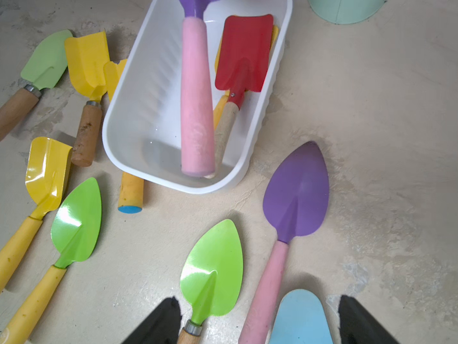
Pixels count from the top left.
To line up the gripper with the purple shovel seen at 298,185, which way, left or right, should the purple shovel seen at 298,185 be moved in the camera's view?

Left.

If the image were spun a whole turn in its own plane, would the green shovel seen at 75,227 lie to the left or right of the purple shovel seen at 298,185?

Left.

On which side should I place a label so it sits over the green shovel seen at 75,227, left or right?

Left.

